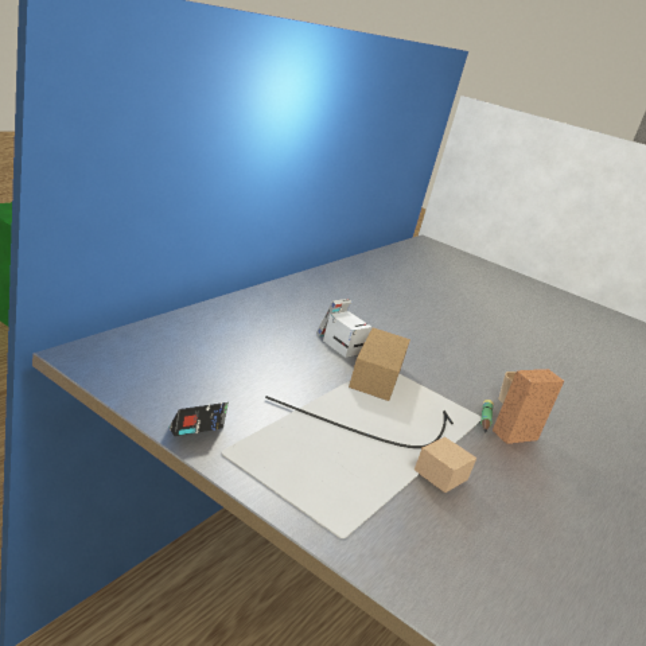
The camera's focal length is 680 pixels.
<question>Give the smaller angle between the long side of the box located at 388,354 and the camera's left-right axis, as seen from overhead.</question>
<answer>75°</answer>
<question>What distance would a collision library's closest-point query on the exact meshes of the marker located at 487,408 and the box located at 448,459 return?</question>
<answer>137 millimeters</answer>
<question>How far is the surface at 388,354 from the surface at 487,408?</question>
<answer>203 millimeters</answer>
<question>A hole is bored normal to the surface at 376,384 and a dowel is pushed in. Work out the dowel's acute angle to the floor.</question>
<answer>0°</answer>
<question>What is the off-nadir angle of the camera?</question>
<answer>66°</answer>
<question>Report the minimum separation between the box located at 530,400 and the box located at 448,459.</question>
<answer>159 millimeters</answer>
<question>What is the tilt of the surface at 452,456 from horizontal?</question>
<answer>0°</answer>
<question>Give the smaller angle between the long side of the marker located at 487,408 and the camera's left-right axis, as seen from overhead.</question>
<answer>75°</answer>
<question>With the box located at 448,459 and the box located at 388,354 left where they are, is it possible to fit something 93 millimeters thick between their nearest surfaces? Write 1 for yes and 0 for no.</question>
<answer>1</answer>
